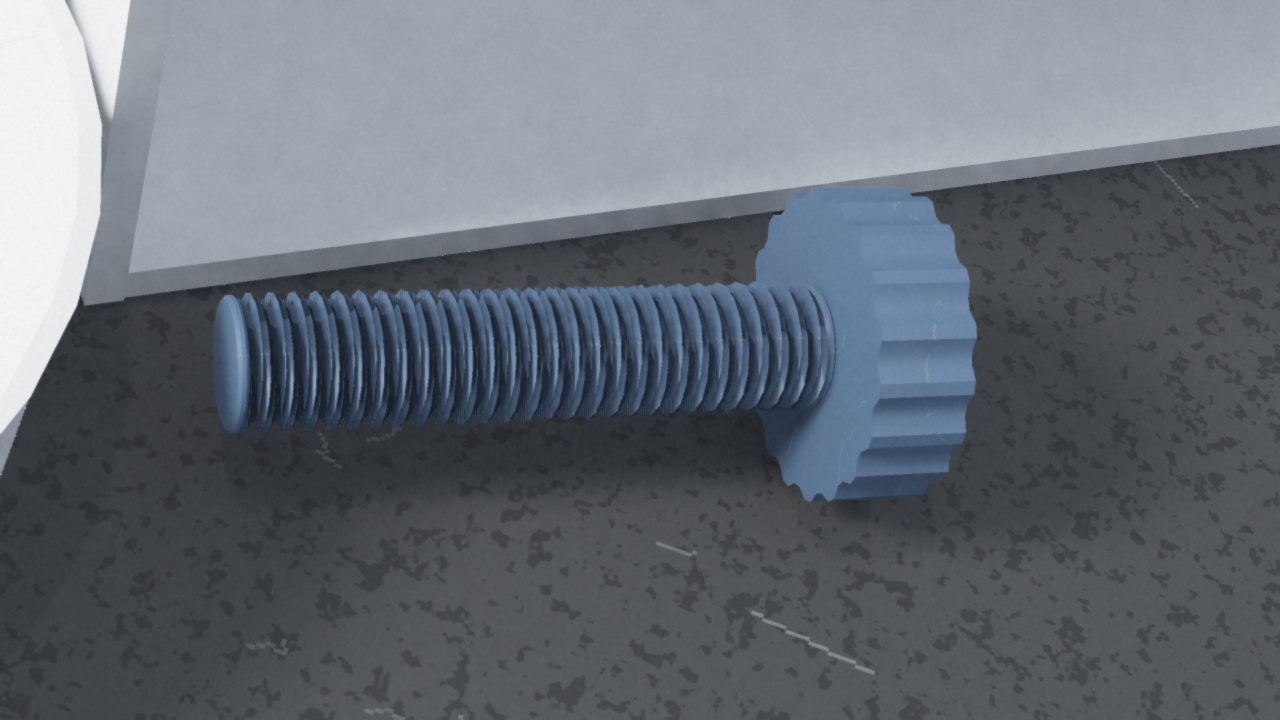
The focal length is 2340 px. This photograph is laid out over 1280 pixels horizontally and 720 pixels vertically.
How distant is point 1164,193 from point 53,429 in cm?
21.1

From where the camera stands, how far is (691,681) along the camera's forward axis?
343mm

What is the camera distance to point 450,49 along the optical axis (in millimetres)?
398

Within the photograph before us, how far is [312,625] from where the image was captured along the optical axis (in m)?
0.332

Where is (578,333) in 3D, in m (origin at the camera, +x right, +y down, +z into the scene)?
(-0.009, -0.004, 0.335)

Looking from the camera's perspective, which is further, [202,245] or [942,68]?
[942,68]

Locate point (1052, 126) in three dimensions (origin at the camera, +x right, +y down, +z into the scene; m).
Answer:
(0.075, -0.043, 0.429)

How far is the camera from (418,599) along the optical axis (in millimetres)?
339

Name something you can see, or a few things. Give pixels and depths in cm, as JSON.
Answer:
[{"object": "bolt", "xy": [793, 343], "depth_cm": 34.7}]

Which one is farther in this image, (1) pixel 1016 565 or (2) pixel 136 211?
(1) pixel 1016 565

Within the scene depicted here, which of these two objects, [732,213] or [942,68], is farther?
[942,68]

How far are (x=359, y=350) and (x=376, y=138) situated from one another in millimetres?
68

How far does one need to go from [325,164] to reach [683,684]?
0.102m

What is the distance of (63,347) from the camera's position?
348 mm

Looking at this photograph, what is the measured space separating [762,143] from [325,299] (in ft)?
0.347

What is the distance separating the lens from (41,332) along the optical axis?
11.64 inches

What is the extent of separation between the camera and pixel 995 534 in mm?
376

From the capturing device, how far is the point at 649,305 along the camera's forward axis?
0.342m
